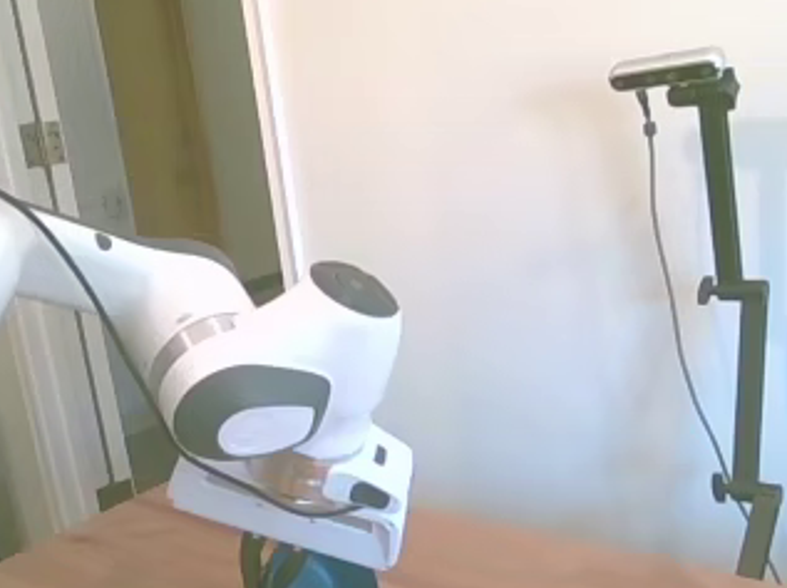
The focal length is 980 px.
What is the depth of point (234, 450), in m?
0.66
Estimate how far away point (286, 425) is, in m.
0.66
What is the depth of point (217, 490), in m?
0.79
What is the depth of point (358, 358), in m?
0.67
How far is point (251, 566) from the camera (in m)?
0.85
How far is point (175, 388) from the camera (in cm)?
64.0
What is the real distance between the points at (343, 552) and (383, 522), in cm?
5.7
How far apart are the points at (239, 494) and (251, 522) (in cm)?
3.0
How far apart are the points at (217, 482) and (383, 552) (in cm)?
14.7
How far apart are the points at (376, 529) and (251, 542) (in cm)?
11.4
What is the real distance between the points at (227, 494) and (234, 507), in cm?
1.4
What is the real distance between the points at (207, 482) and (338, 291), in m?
0.22
